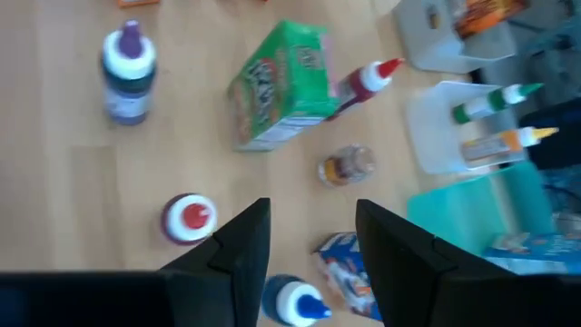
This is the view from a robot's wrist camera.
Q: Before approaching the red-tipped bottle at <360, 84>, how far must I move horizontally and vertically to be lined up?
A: The offset is 6.3 centimeters to the right and 2.4 centimeters up.
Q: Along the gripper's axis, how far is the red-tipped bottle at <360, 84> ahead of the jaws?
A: 21.7 centimeters from the fingertips.
